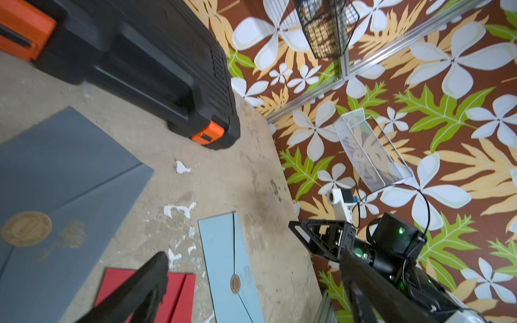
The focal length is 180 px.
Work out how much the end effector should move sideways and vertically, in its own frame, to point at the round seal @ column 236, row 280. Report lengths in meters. It's 0.036 meters left and 0.230 meters down.
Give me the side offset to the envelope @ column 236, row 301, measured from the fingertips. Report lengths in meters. Close to 0.034 meters left.
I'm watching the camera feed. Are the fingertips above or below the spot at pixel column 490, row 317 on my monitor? The fingertips appear above the spot at pixel column 490, row 317 in the photo.
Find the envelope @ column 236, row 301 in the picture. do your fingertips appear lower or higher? In the picture, the fingertips appear higher than the envelope @ column 236, row 301.
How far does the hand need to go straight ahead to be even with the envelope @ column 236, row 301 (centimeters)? Something like 10.4 centimeters.
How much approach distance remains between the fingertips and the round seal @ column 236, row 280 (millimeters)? I'd say 128 millimeters.
